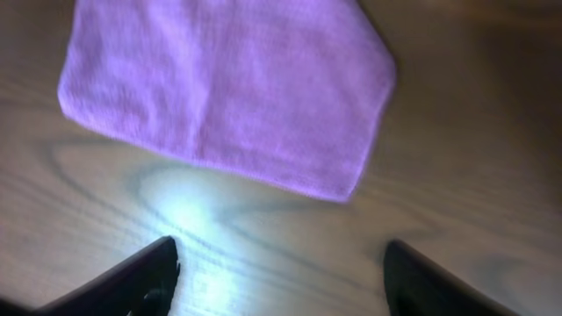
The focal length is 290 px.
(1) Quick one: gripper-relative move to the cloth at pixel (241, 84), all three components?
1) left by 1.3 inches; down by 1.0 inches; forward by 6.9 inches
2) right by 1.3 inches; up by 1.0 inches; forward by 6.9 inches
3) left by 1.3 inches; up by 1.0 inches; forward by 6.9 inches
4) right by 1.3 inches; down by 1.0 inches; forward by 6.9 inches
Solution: 3)
